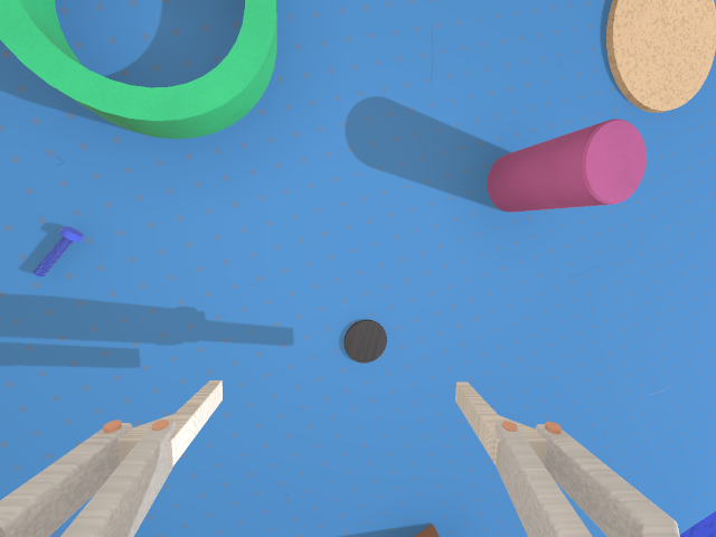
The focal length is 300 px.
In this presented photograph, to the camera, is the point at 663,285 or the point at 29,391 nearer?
the point at 29,391

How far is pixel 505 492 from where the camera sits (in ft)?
0.709

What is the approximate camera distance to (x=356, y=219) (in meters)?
0.165

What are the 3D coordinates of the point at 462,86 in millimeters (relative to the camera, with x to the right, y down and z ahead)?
(59, -103, 170)

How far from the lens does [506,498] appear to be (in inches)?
8.55

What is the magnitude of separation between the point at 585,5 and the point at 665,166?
12.4cm

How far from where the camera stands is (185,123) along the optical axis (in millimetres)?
123

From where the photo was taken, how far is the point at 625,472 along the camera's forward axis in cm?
24.6

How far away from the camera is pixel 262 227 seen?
0.153 m

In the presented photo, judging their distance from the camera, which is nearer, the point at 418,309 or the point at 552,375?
the point at 418,309

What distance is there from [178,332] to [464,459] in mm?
197

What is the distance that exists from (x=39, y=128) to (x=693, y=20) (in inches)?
14.97

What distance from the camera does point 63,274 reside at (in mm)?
135

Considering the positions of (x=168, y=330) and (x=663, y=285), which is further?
(x=663, y=285)

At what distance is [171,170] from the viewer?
0.140m

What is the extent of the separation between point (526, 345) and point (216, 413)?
0.197 m

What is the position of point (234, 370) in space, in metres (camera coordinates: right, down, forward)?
(-0.065, 0.054, 0.159)
